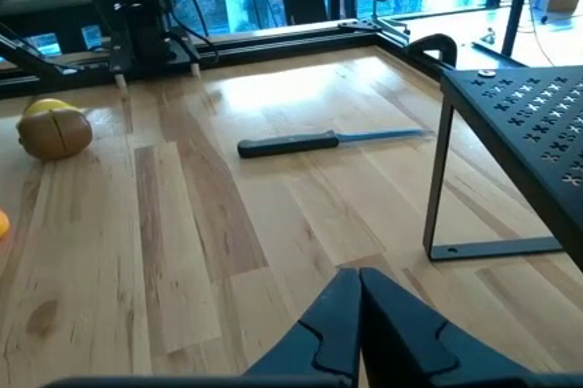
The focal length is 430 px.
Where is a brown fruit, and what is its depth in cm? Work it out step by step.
Position in the image: (56, 133)
Endpoints: (50, 111), (60, 158)
Apparent size = sqrt((60 - 50)**2 + (158 - 111)**2) = 48 px
Actual size ~ 4.8 cm
Distance = focal length * actual size / apparent size = 430 * 4.8 / 48 = 43.0 cm
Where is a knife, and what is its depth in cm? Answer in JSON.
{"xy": [302, 142], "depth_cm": 45.3}
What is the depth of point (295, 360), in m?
0.061
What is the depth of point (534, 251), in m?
0.325
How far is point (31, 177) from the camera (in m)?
0.423
